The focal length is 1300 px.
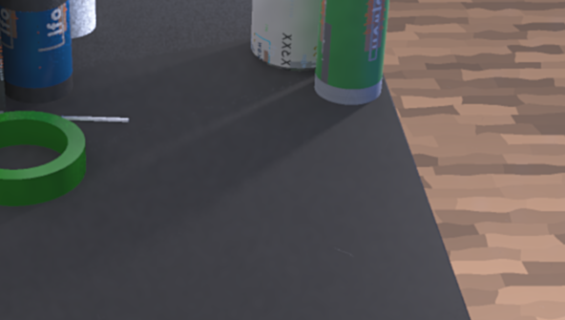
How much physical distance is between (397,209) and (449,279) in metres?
0.09

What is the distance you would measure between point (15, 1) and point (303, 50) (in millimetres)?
260

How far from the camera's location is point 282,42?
45.38 inches

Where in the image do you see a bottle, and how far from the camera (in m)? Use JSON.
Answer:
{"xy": [353, 9], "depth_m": 1.075}

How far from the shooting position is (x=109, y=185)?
99.7 cm

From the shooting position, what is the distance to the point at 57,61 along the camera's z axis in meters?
1.09

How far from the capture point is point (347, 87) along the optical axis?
1.11 metres

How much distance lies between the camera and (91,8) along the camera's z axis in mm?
1211

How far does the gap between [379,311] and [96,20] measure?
49.6 cm

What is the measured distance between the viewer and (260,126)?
1.08 m

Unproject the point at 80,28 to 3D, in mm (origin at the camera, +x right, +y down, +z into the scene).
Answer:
(-189, -123, 1208)

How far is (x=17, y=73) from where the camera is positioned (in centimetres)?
108.7

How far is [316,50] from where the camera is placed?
1.16m

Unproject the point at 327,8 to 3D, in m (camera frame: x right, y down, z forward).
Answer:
(0.038, -0.127, 1.087)
